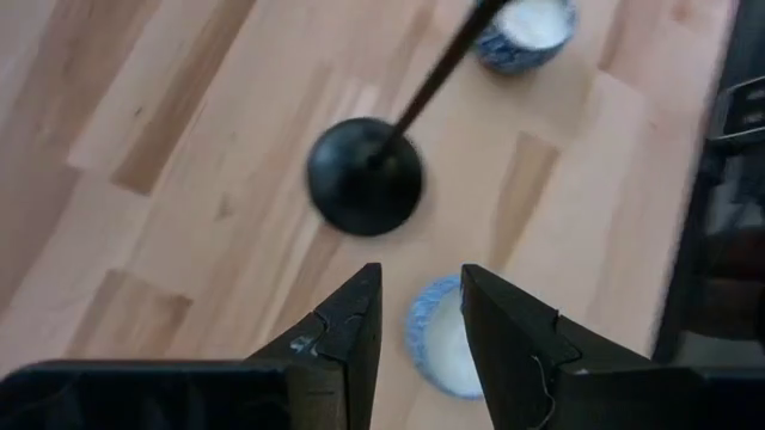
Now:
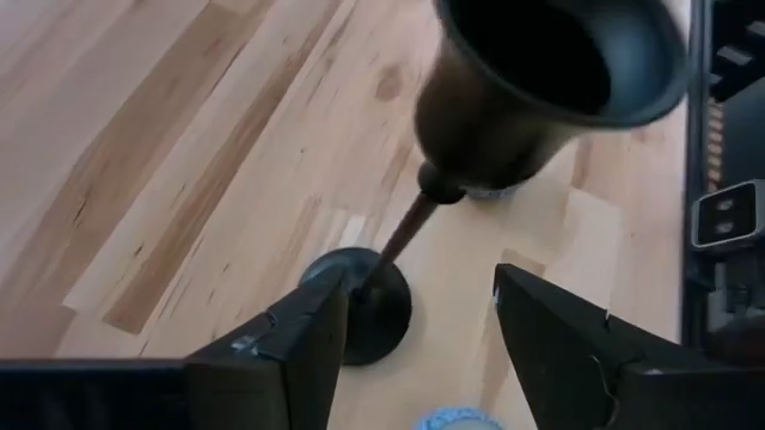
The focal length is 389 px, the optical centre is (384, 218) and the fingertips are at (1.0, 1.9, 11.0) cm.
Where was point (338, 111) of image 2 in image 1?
out of view
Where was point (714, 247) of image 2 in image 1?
[735, 139]
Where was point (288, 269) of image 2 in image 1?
[298, 137]
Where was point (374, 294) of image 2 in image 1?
[389, 163]
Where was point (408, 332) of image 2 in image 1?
[418, 206]
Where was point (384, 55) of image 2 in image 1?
out of view
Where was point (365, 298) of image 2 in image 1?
[380, 164]
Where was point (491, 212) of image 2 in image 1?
[511, 90]
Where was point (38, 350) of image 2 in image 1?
[49, 206]
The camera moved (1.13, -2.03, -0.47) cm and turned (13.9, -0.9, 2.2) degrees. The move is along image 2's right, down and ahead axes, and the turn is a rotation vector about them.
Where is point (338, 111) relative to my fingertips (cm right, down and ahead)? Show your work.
In image 1: out of view, so can't triangulate
Estimated depth ≈ 28.7 cm
Right of the camera = (x − centre x) × depth / focal length = (338 − 384) × 28.7 / 389 = -3.4 cm
Down from the camera = (y − centre y) × depth / focal length = (111 − 218) × 28.7 / 389 = -7.9 cm
Offset = (right, down, depth) − fingertips = (-3.4, -7.9, 28.7) − (1.0, 1.9, 11.0) = (-4.4, -9.8, 17.7) cm
Between the fingers? no
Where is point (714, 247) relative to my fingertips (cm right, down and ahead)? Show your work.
In image 1: (735, 139)
Lens distortion: small, but the point shifts too little to triangulate reliably
Estimated depth ≈ 26.6 cm
Right of the camera ≈ 22.9 cm
Down from the camera ≈ 2.1 cm
Offset = (right, down, depth) − fingertips = (22.9, 2.1, 26.6) − (1.0, 1.9, 11.0) = (21.9, 0.2, 15.6) cm
Between the fingers? no
